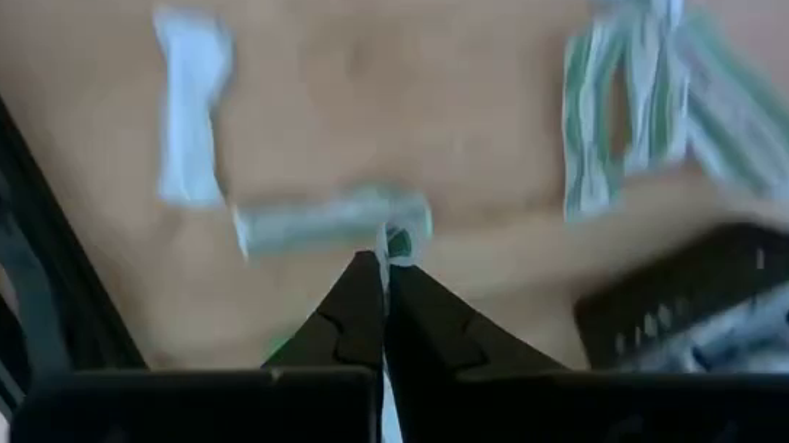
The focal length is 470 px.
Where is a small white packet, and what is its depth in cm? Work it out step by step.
Position in the image: (195, 41)
Endpoints: (193, 13), (198, 207)
Size in the image = sqrt((198 - 193)^2 + (207 - 13)^2) = 194 px
Real size: about 8.0 cm
Depth = focal length * real size / size in the image = 470 * 8.0 / 194 = 19.4 cm
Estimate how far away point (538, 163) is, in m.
0.202
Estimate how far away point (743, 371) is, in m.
0.211
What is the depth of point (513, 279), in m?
0.227
